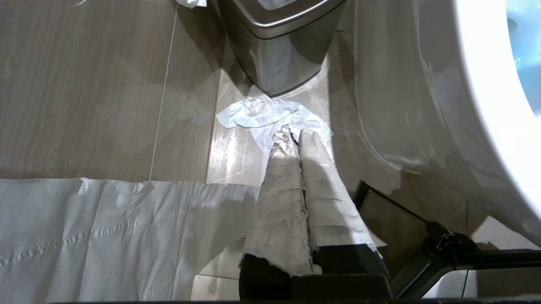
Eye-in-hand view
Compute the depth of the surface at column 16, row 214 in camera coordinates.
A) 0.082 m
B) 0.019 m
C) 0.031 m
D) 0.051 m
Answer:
A
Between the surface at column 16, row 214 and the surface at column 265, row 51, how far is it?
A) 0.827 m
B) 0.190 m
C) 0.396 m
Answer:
C
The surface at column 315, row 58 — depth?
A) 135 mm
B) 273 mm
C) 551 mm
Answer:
C
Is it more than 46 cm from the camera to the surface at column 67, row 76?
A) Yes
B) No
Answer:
B
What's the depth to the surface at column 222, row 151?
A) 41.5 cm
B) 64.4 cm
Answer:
B
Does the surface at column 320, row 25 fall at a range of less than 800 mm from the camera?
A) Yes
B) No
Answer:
A
